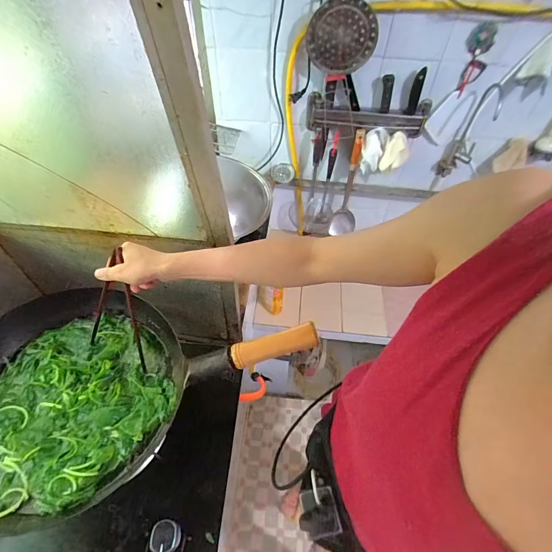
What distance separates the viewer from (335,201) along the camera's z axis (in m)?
1.179

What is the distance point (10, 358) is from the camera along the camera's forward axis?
54.3 centimetres

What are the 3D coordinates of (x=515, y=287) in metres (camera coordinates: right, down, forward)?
(0.147, 0.007, 0.207)

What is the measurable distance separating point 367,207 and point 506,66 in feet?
1.687

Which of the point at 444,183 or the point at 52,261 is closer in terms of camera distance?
the point at 52,261

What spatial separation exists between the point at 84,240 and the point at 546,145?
1.194m

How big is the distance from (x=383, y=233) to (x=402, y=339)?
10.0 cm

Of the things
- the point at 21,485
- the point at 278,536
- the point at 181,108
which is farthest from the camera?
the point at 278,536

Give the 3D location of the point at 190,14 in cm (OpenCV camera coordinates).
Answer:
(-20.9, -64.2, 82.7)

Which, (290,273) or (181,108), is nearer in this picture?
(181,108)

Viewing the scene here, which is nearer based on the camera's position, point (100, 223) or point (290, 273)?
point (290, 273)

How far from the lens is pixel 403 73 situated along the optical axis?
87.6 cm

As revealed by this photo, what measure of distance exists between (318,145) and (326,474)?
2.914 feet

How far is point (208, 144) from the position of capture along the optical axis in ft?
1.265

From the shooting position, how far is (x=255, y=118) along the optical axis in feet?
3.367

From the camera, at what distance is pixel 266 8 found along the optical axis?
0.810m

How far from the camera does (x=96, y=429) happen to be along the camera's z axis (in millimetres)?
479

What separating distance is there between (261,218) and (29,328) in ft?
1.658

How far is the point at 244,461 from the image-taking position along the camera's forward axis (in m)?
1.162

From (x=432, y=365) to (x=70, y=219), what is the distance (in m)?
0.554

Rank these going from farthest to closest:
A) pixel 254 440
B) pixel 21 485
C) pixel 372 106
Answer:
pixel 254 440 → pixel 372 106 → pixel 21 485

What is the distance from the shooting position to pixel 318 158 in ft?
3.477

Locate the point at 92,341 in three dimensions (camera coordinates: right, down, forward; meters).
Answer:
(-0.309, 0.111, 0.567)
